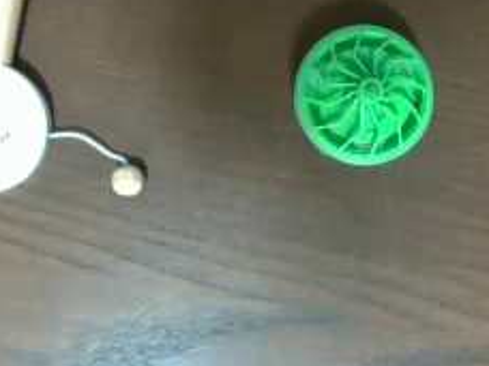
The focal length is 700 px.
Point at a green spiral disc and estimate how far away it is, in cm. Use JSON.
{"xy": [361, 86], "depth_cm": 25.2}
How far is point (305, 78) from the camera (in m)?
0.255
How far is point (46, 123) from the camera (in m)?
0.263
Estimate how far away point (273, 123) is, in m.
0.278
